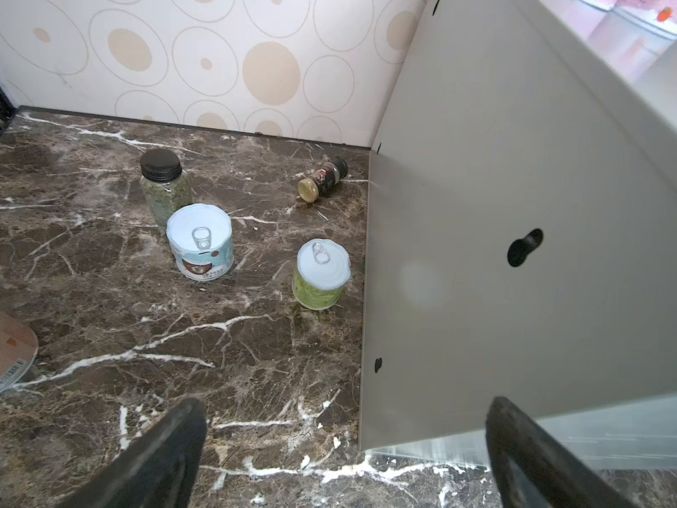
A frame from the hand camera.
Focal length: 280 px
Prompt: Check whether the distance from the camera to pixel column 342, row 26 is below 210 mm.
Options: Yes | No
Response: No

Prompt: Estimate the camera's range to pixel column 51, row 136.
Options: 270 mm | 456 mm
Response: 456 mm

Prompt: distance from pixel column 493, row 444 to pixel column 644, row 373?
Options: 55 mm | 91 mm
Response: 55 mm

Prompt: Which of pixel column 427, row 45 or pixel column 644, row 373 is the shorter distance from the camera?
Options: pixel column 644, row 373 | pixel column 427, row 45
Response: pixel column 644, row 373

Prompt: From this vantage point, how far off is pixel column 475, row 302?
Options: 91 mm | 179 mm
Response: 179 mm

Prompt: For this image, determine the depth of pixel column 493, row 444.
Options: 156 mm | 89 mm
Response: 89 mm

